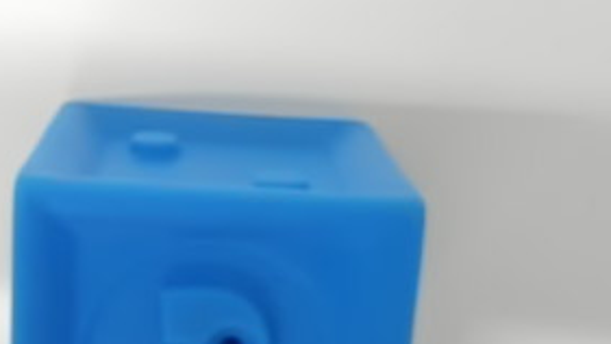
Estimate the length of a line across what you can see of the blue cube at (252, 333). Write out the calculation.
Physical size ≈ 5.3 cm
Opposite edges: (14, 319), (409, 343)
Size in the image = √((409 - 14)² + (343 - 319)²) = 396 px
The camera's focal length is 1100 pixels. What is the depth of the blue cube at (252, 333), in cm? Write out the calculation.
Distance = focal length × physical size / size in the image = 1100 × 5.3 / 396 = 14.7 cm
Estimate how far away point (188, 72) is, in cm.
18.5
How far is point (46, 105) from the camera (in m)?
0.187
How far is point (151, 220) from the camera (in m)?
0.143
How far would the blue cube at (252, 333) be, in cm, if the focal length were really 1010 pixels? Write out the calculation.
Distance = focal length × physical size / size in the image = 1010 × 5.3 / 396 = 13.5 cm
